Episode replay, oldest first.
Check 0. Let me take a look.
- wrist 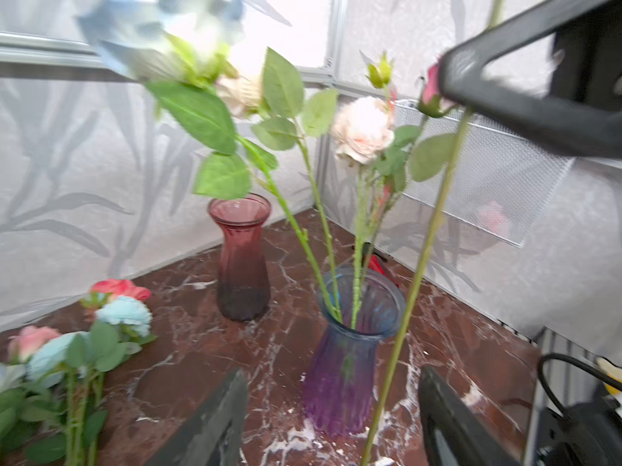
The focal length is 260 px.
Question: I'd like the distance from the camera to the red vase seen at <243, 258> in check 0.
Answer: It's 18.1 inches away.

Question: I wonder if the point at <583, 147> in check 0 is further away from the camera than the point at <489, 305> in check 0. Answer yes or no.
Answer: No

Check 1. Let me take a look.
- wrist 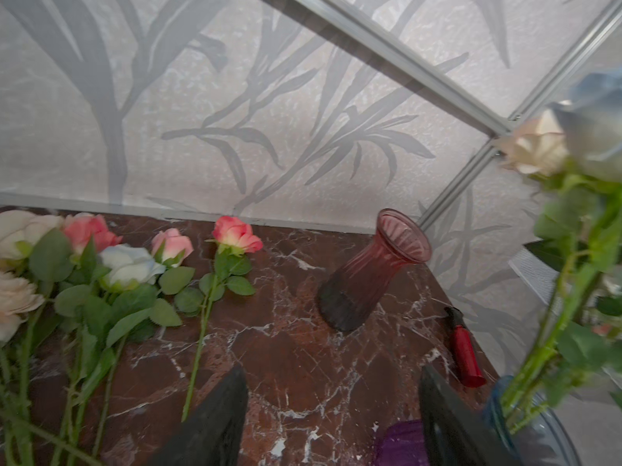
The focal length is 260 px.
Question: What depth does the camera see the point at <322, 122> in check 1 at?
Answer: I'd estimate 19.8 inches.

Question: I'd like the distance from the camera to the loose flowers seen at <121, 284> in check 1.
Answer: Around 13.6 inches.

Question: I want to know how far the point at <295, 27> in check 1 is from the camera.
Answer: 15.0 inches from the camera.

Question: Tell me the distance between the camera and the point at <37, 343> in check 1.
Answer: About 11.9 inches.

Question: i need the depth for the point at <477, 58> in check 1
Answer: Somewhere near 19.7 inches.

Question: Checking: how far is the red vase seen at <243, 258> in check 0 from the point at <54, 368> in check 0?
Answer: My estimate is 11.0 inches.

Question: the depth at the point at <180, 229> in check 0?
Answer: About 26.0 inches from the camera.

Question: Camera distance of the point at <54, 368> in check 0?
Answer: The depth is 15.3 inches.

